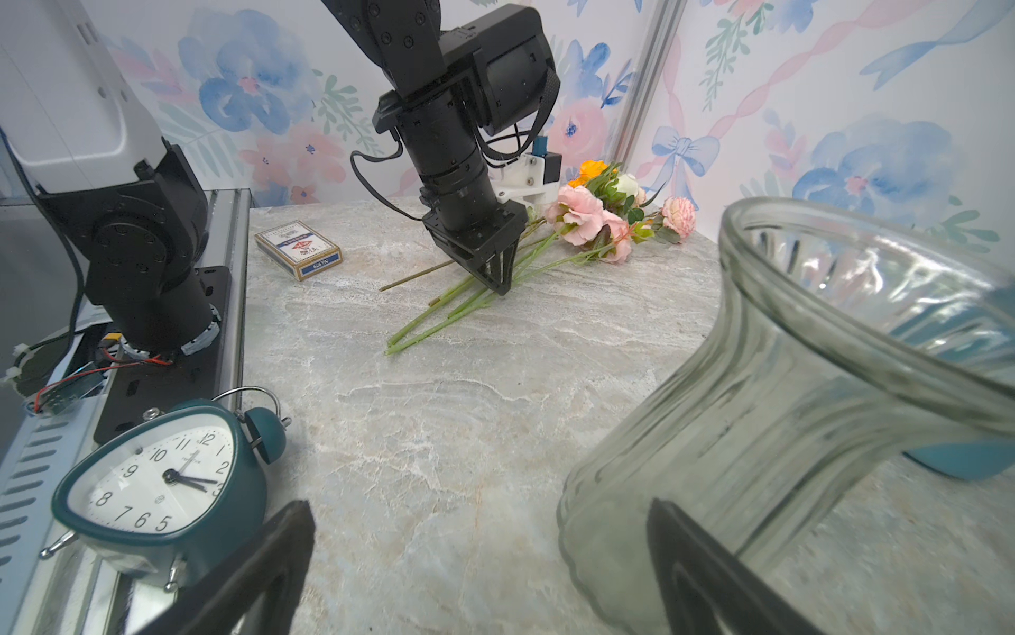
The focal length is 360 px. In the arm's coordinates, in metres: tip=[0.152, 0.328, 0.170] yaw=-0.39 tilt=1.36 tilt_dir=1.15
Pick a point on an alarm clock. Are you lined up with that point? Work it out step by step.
Alarm clock: pixel (164, 483)
Going straight down, the gripper lands: below the image
Offset right in the image ≈ -0.163 m
Offset up in the image ≈ 0.062 m
Image right, in the arm's axes = (cos(yaw), sin(yaw)) = (cos(-0.39), sin(-0.39)) = (0.925, -0.380)
Image up, in the arm's axes = (-sin(yaw), cos(yaw)) = (0.380, 0.925)
Move = offset right × image right + offset up × image up = -0.163 × (0.925, -0.380) + 0.062 × (0.380, 0.925) = (-0.127, 0.119) m
Target = tip + move = (0.152, 0.328) + (-0.127, 0.119) = (0.025, 0.447) m
Length of the move = √((-0.127)² + 0.119²) = 0.174 m
Lined up (within 0.02 m)? 0.174 ≥ 0.02, so no
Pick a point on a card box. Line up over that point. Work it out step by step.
Card box: pixel (299, 250)
Going straight down, the gripper lands: below the image
Offset right in the image ≈ -0.191 m
Offset up in the image ≈ 0.333 m
Image right, in the arm's axes = (cos(yaw), sin(yaw)) = (cos(-0.39), sin(-0.39)) = (0.925, -0.380)
Image up, in the arm's axes = (-sin(yaw), cos(yaw)) = (0.380, 0.925)
Move = offset right × image right + offset up × image up = -0.191 × (0.925, -0.380) + 0.333 × (0.380, 0.925) = (-0.050, 0.381) m
Target = tip + move = (0.152, 0.328) + (-0.050, 0.381) = (0.102, 0.709) m
Length of the move = √((-0.050)² + 0.381²) = 0.384 m
Lined up before the move (within 0.02 m)? 0.384 ≥ 0.02, so no
